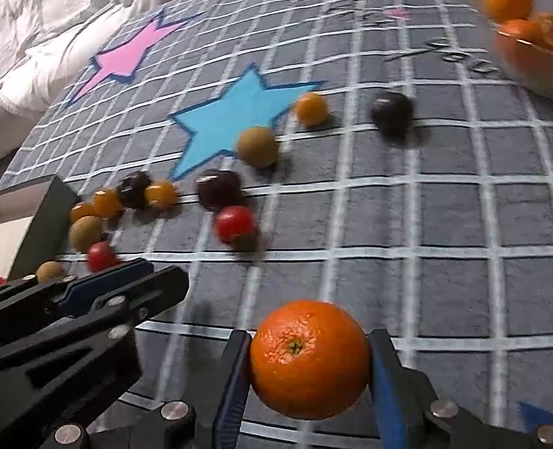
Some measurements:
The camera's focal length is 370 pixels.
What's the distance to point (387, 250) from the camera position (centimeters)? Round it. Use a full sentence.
Point (387, 250) is at a depth of 17 centimeters.
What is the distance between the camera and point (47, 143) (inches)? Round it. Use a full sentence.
From the viewpoint of this photo, point (47, 143) is 16 inches away.
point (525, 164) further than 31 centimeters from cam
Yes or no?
No
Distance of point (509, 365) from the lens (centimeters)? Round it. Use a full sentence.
Relative to the camera, point (509, 365) sits at a depth of 12 centimeters.
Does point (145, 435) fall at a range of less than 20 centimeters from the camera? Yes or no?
Yes
